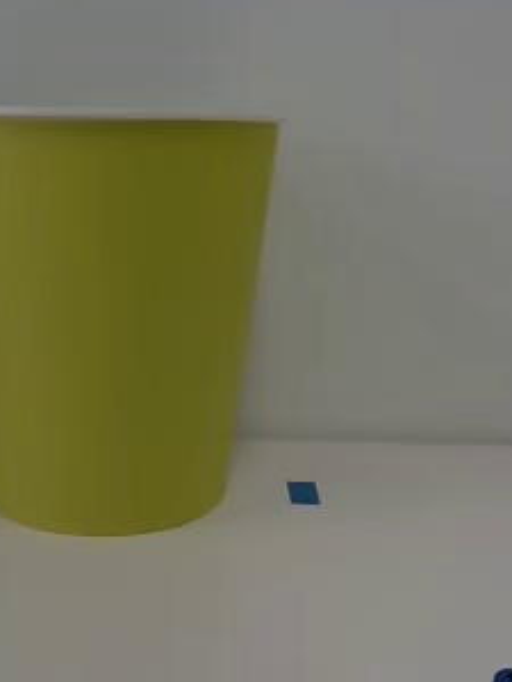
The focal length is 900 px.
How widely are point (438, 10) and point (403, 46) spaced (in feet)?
0.097

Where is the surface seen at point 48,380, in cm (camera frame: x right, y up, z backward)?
(-11.0, -2.1, -46.8)

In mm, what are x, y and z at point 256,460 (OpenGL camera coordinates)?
(-1, -86, -638)

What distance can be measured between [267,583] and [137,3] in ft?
1.244

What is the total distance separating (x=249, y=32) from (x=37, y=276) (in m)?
0.254

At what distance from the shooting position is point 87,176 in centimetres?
42.9

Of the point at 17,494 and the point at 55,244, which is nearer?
the point at 55,244

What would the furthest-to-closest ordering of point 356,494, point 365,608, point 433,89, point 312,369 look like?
point 312,369
point 433,89
point 356,494
point 365,608

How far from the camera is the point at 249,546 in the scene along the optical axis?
500 mm

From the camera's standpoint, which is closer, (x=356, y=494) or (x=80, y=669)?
(x=80, y=669)

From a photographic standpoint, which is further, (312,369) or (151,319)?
(312,369)

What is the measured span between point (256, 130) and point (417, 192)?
21.8cm

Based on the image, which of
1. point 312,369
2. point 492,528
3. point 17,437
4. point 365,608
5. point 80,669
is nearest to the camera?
point 80,669

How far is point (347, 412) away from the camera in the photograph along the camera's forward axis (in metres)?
0.692

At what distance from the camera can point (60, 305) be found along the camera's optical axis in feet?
1.487

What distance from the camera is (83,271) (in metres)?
0.447

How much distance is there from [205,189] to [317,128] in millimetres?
203

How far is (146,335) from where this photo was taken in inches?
18.34

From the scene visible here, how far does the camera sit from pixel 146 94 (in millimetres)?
614

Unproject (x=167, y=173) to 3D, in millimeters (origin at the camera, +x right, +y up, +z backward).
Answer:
(-43, 79, -438)

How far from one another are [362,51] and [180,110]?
12.5 cm

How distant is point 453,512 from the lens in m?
0.570

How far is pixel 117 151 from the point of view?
1.402 ft
